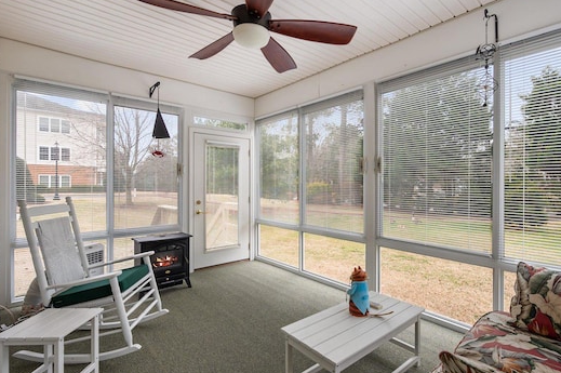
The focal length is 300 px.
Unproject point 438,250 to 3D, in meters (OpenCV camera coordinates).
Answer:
(1.55, 0.62, 2.79)

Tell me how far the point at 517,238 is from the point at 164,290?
3901 mm

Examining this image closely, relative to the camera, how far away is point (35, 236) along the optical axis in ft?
8.02

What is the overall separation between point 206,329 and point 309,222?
204cm

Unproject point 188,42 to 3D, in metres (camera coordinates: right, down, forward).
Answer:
(-0.98, -1.56, 3.29)

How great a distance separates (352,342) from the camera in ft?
5.59

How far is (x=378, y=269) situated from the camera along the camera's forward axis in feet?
11.1

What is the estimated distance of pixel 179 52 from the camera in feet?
11.7

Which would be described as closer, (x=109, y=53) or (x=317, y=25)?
(x=317, y=25)

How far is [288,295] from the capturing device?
3.59 metres

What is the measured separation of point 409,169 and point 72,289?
320 cm

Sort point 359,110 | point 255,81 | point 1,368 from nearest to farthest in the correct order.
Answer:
point 1,368 → point 359,110 → point 255,81

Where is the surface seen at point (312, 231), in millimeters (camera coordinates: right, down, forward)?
(483, 652, 4232)

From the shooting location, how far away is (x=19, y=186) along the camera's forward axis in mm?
3496

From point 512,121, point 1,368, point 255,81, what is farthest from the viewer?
point 255,81

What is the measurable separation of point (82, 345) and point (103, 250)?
1.30 metres

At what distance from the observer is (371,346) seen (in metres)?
1.70

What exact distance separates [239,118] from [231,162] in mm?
780

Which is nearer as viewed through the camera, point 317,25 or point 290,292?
point 317,25

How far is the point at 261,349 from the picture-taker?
245 centimetres

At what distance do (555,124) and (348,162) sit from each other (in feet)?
6.73

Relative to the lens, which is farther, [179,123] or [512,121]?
[179,123]

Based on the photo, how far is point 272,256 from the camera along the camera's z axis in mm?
5111
